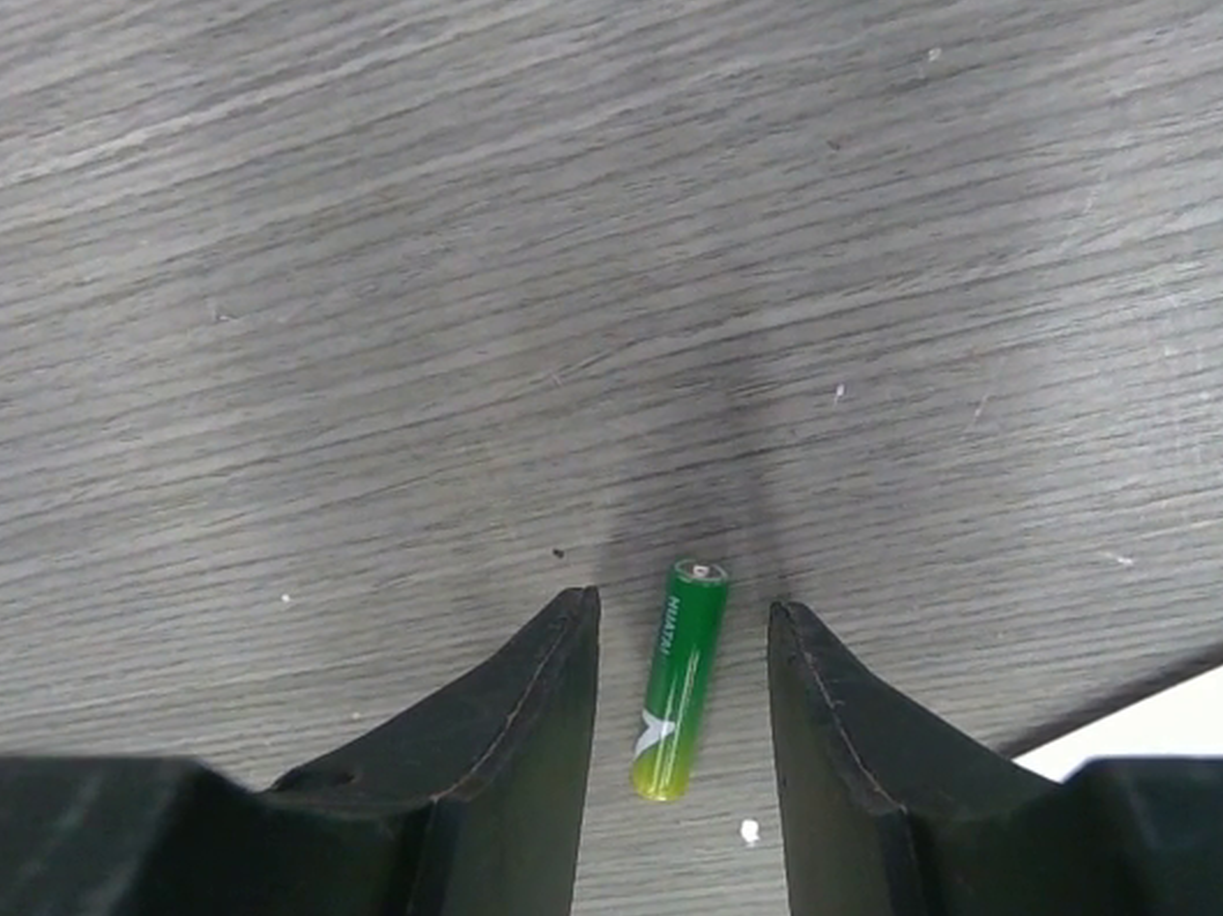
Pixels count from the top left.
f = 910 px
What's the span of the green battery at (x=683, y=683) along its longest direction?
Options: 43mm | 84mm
43mm
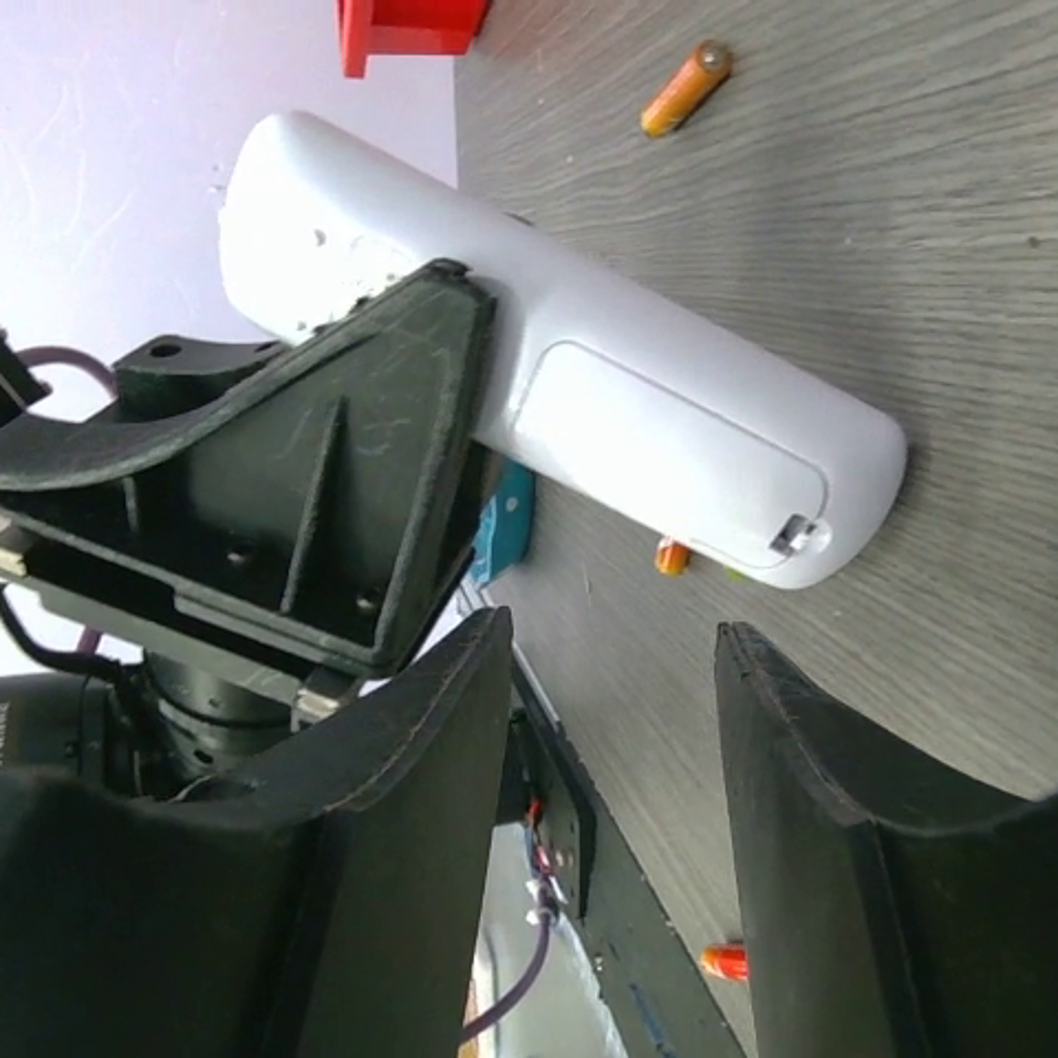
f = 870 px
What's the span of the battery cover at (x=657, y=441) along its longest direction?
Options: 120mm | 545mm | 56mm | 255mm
56mm
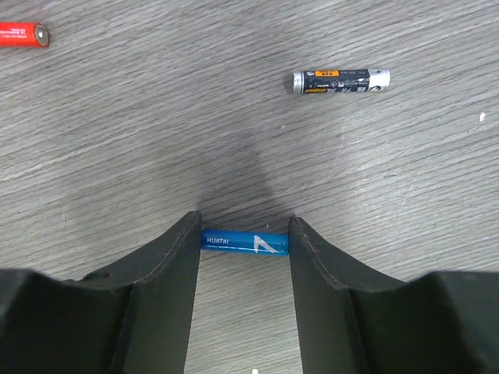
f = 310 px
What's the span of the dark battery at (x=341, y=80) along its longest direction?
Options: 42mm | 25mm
42mm
